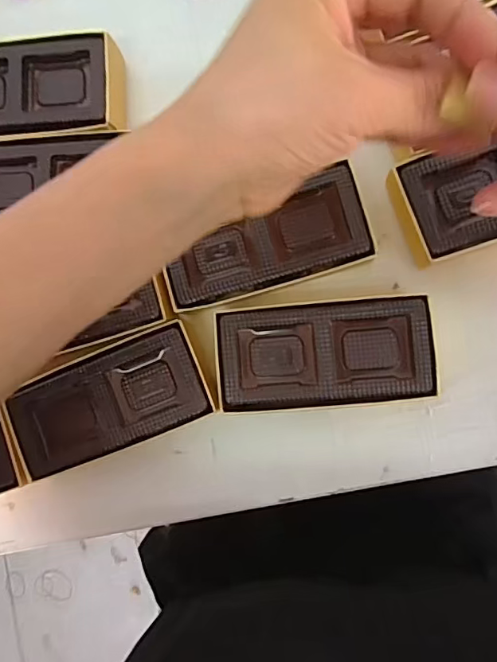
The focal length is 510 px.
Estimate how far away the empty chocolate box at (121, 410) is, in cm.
29.9
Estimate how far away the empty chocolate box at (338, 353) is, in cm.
28.5
